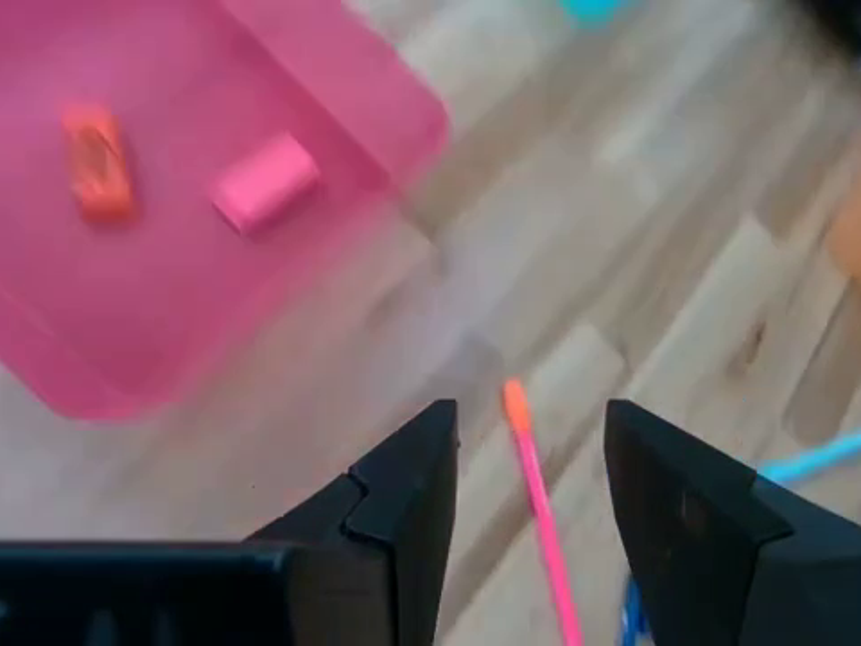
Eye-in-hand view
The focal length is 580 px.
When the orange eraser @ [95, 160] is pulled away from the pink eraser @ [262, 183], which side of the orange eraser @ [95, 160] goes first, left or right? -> left
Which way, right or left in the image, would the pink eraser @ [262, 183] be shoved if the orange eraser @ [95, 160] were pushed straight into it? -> right
